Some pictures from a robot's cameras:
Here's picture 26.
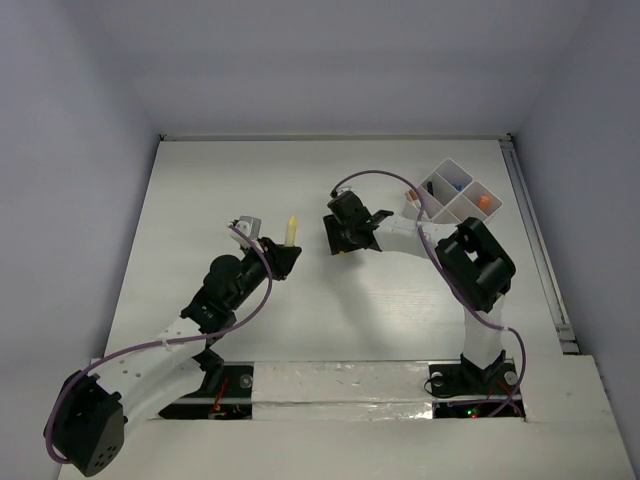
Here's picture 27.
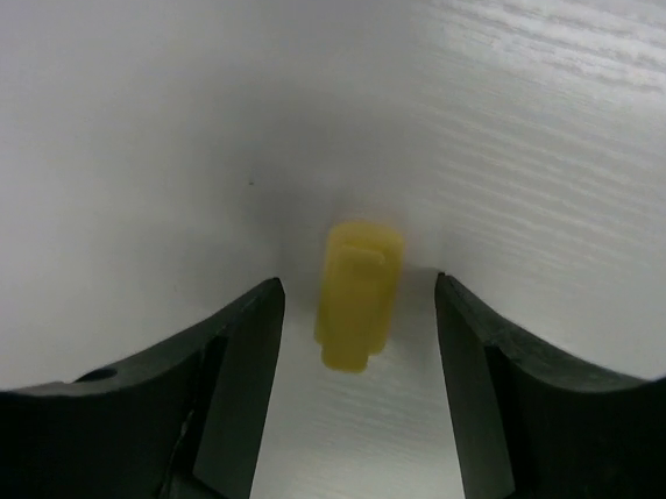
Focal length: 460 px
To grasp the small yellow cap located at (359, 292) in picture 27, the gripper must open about 0.023 m.
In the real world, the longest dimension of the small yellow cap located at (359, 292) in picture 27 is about 0.049 m.
